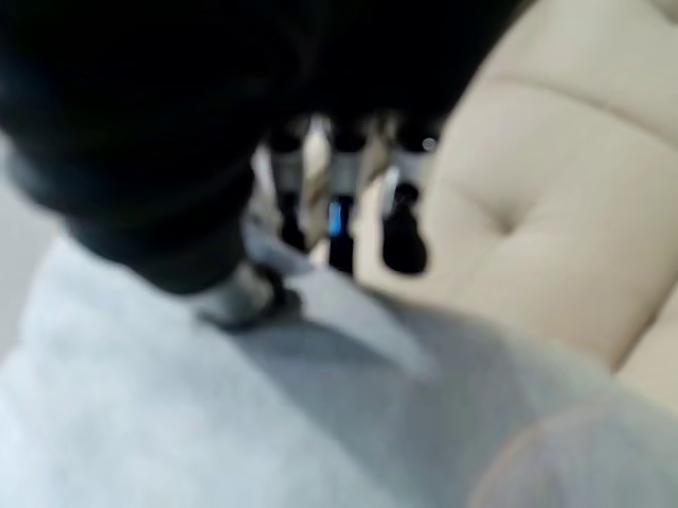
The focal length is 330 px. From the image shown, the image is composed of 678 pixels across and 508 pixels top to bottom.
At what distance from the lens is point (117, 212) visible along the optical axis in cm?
6.0

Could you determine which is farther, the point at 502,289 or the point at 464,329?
the point at 502,289

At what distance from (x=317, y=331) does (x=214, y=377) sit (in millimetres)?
34

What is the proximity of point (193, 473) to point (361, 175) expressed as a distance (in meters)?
0.113

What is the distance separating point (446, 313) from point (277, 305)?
6.0 cm

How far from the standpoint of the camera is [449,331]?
10.9 cm

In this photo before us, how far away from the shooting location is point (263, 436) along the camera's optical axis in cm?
10.0

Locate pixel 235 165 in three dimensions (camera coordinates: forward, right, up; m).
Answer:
(0.065, -0.017, 0.020)

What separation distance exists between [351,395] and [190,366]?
0.052 metres

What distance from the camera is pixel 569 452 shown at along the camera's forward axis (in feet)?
0.343

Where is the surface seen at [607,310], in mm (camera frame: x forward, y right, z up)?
(348, 295, -42)

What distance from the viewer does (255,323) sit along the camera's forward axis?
0.115 m

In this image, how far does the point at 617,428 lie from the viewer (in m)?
0.108

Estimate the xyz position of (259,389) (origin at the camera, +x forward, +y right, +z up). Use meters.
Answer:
(0.098, -0.019, -0.035)

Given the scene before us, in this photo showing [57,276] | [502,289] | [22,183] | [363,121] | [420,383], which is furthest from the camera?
[502,289]

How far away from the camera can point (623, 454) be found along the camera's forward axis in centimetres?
10.5

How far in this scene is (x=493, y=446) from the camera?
102mm

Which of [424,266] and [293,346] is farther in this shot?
[424,266]

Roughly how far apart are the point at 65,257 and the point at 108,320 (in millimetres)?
37

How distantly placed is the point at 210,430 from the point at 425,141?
0.110 metres

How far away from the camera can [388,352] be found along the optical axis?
103mm

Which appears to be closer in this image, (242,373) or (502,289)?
(242,373)

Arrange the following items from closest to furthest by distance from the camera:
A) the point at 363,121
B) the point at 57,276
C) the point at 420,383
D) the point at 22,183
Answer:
the point at 22,183 < the point at 363,121 < the point at 420,383 < the point at 57,276
